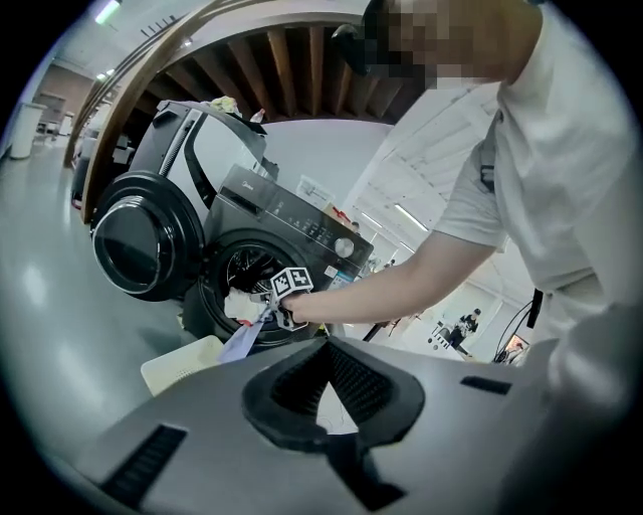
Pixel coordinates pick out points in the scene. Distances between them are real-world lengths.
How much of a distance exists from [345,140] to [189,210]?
196.8cm

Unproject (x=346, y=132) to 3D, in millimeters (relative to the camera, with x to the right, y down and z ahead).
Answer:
(286, -1627, 1581)

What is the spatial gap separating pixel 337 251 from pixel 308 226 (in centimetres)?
12.5

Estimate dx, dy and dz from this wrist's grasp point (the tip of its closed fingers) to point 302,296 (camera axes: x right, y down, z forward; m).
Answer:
(-0.060, 0.039, 0.262)

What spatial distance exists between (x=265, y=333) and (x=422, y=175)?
3.180 metres

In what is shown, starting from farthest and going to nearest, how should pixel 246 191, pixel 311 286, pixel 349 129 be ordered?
pixel 349 129 → pixel 246 191 → pixel 311 286

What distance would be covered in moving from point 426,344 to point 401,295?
2.975m

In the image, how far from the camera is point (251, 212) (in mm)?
472

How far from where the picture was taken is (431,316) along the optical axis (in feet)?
13.687

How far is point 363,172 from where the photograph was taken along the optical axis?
69.58 inches

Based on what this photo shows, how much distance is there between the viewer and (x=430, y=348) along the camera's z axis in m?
2.075

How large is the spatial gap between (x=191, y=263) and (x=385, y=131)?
8.100 feet

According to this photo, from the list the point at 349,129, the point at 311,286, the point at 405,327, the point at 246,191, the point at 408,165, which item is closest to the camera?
the point at 311,286

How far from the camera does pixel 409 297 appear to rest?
9.35 inches

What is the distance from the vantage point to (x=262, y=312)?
0.603m

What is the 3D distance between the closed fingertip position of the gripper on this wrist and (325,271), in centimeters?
41.9

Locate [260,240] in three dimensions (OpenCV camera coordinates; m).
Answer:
(-0.219, -0.065, 0.501)

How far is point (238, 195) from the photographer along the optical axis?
1.509 ft

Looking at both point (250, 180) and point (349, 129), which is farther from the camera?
point (349, 129)

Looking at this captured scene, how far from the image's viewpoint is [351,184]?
1810mm

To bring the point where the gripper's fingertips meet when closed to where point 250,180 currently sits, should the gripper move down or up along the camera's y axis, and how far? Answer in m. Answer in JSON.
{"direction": "up", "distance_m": 0.324}

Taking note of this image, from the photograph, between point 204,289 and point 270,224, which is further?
point 204,289

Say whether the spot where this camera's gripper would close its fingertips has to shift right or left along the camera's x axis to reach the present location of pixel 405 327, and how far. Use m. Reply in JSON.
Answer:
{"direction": "right", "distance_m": 1.727}

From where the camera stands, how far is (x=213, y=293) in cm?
55.1

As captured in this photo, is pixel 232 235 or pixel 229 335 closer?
pixel 232 235

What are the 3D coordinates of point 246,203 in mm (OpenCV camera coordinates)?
(-262, -191, 465)

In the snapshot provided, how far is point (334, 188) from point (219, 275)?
5.523 ft
